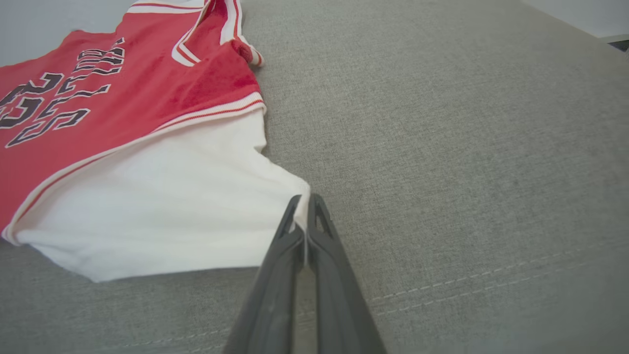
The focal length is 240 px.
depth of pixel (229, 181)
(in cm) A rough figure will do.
The depth is 14 centimeters.
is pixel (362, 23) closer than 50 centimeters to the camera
yep
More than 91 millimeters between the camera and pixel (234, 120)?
yep
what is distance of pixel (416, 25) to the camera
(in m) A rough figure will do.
It's about 0.22 meters away.
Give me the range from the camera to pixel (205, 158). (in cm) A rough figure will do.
Close to 15 centimeters.
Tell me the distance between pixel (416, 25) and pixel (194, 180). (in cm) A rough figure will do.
About 23 centimeters.
